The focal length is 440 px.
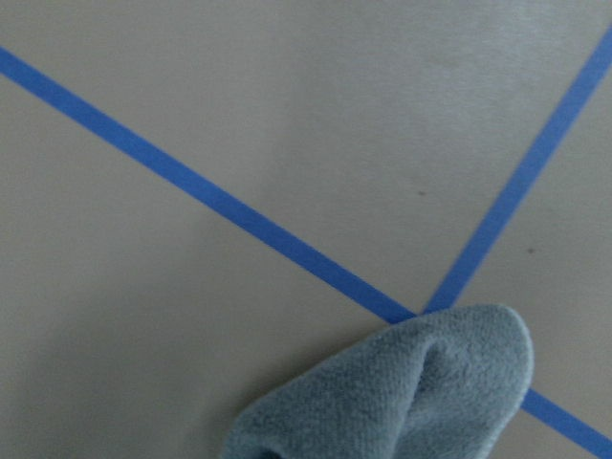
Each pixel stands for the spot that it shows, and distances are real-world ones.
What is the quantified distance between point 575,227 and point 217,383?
173 mm

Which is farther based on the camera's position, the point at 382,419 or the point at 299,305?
the point at 299,305

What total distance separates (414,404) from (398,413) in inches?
0.56

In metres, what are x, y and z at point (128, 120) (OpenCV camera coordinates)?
(-0.078, -0.047, 0.193)

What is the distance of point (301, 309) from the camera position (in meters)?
0.196

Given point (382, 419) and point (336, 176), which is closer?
point (382, 419)

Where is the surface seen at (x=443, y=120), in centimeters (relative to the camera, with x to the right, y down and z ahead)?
(5.9, -4.7, 19.3)

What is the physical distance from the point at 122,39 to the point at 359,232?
133 mm

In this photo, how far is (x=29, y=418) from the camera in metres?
0.199

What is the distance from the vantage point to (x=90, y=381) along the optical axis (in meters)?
0.198

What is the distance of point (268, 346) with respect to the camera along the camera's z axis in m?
0.197

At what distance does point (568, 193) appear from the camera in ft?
0.636

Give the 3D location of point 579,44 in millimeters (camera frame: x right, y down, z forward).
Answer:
(119, -80, 191)

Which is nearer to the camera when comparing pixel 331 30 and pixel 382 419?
pixel 382 419

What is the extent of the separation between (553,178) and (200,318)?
0.167 metres

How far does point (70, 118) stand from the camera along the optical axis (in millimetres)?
193

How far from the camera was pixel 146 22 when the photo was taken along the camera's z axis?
191 millimetres

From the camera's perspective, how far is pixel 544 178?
0.636 ft

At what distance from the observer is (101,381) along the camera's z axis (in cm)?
19.8

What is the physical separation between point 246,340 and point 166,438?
5.7cm

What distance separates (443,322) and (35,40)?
0.700 ft
